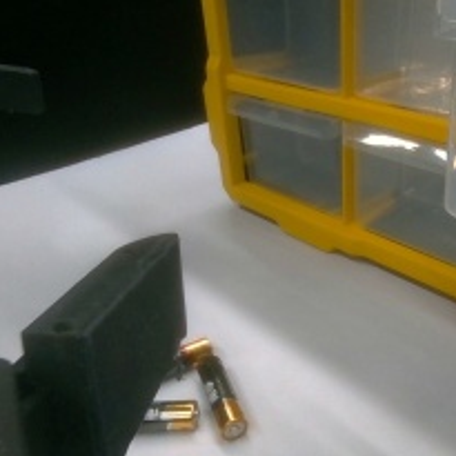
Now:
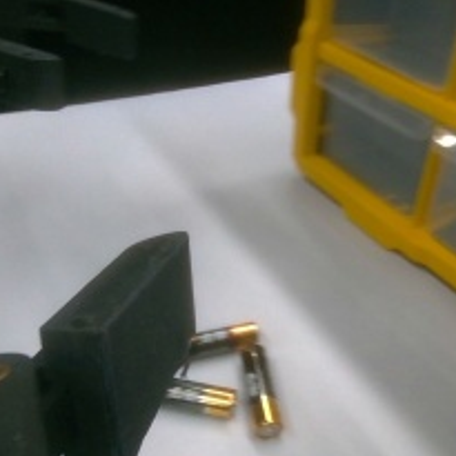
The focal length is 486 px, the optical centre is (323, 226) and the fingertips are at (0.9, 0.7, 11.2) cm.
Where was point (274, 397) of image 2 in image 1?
[235, 398]
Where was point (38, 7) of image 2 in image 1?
out of view
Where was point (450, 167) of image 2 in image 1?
[365, 158]
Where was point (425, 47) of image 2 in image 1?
[323, 63]
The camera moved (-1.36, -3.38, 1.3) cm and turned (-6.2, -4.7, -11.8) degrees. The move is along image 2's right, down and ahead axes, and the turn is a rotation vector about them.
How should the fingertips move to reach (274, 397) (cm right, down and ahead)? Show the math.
Match in image 1: (235, 398)
Lens distortion: small
With the camera's turn undone = (235, 398) rotated by (6.2, 4.7, 11.8) degrees = (251, 323)
Disparity in y = 323 - 397 = -74 px
Pixels from centre = 323 - 226 = 97 px
Depth = (focal length * move down - pixels from centre * move ahead) / disparity = (486 * (-3.38) - 97 * 1.3) / (-74) = (-1642.68 - 126.1) / (-74) = -1768.78 / (-74) = 23.9 cm
Right of the camera = (x - centre x) * depth / focal length = (274 - 323) * 23.9 / 486 = -2.4 cm
Down from the camera = (y - centre y) * depth / focal length = (397 - 226) * 23.9 / 486 = 8.4 cm
From the fingertips = (right, down, depth) - fingertips = (-2.4, 8.4, 23.9) - (0.9, 0.7, 11.2) = (-3.3, 7.7, 12.7) cm
Would the fingertips close on that exact spot? no
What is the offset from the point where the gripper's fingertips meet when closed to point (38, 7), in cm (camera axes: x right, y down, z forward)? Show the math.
Match in image 1: out of view, so can't triangulate
Depth ~ 26.0 cm
Right of the camera ~ -15.4 cm
Down from the camera ~ -11.9 cm
From the fingertips = (right, down, depth) - fingertips = (-15.4, -11.9, 26.0) - (0.9, 0.7, 11.2) = (-16.3, -12.6, 14.8) cm
Would the fingertips close on that exact spot? no
